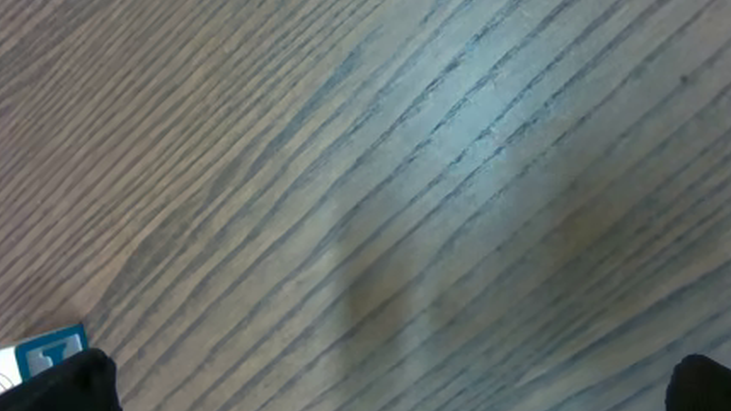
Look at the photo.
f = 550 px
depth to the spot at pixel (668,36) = 154 millimetres
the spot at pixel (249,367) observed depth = 207 millimetres
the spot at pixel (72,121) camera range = 224 millimetres
